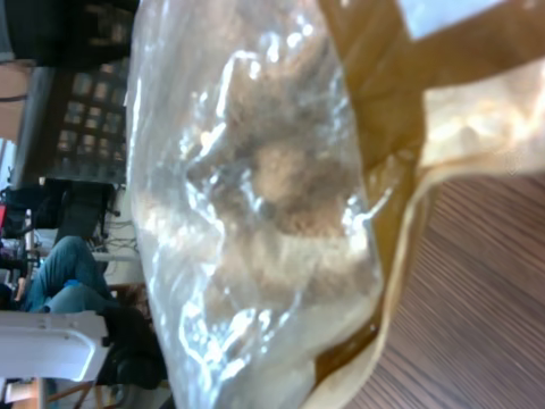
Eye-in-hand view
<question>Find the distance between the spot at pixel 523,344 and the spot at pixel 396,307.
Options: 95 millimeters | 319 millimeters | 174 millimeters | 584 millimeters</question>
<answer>95 millimeters</answer>
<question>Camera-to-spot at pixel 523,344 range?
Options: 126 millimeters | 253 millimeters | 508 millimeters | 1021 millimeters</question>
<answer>253 millimeters</answer>
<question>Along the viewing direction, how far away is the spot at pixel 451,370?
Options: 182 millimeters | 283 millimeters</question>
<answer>283 millimeters</answer>
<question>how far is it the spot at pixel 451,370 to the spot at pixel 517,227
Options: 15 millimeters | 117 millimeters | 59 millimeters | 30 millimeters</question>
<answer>117 millimeters</answer>
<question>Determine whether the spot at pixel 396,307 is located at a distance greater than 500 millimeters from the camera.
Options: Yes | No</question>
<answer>No</answer>
